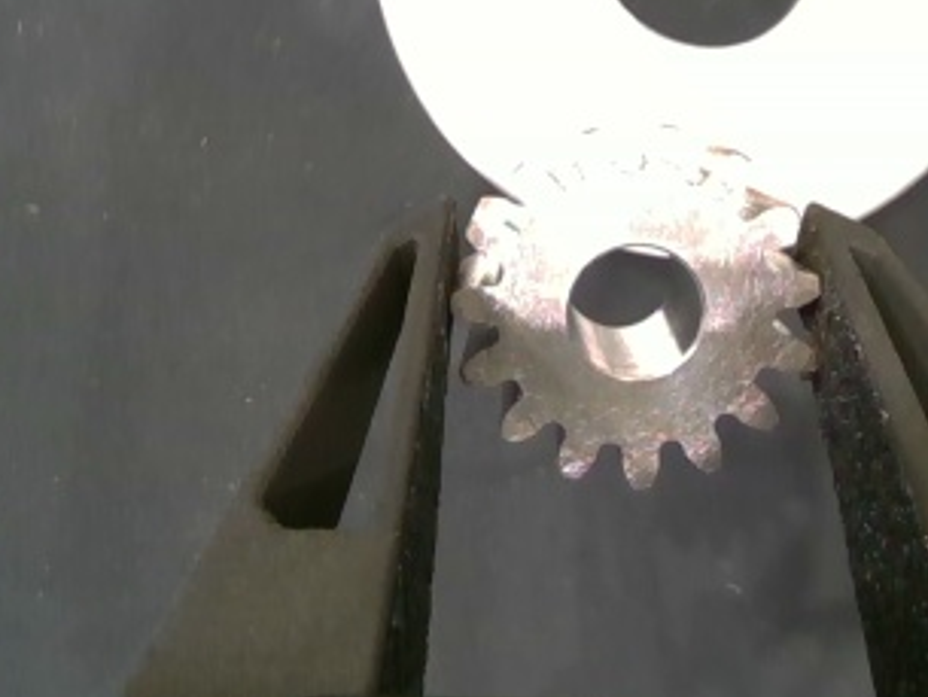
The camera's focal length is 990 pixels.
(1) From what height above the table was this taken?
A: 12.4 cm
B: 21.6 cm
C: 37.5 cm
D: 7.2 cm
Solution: B
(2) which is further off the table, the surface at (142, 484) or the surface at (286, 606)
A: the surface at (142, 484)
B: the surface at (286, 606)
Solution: B
